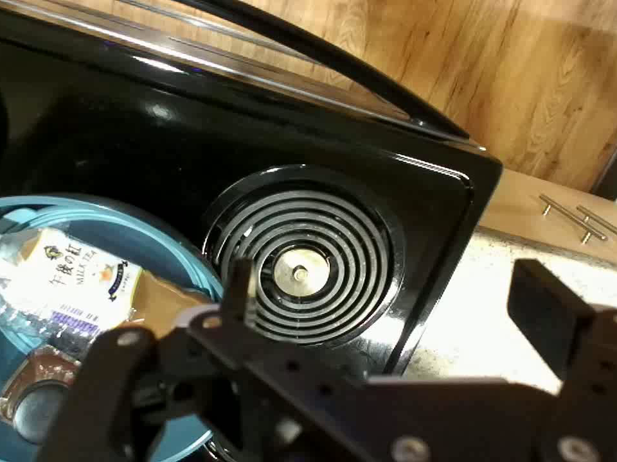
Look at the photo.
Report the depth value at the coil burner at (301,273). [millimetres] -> 511 mm
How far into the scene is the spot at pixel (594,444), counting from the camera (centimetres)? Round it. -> 7 cm
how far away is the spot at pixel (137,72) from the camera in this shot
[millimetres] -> 417 mm
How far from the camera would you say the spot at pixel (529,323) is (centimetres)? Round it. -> 15 cm
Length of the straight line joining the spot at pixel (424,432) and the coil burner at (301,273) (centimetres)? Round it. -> 44 cm
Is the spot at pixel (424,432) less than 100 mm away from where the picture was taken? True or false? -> True
